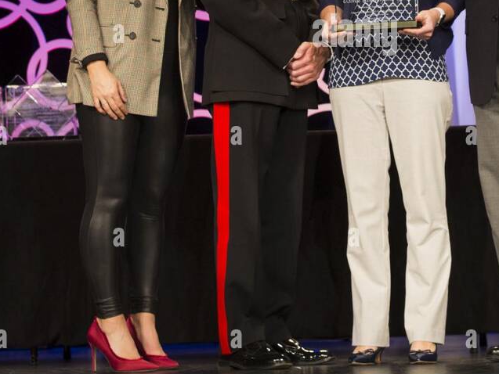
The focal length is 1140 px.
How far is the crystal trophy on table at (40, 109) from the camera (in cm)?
457.0
